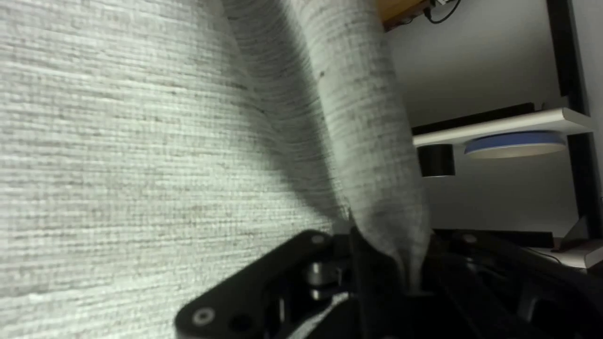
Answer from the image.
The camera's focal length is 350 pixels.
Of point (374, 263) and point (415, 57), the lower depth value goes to point (374, 263).
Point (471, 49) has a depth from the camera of 1.36 m.
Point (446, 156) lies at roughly 1.16 m from the camera.
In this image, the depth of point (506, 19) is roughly 1.25 m.
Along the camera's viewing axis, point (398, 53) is 1.61 m out.
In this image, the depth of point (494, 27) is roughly 1.28 m.
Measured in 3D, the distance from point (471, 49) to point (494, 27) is 0.11 m.
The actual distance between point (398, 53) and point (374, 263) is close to 1.67 m.
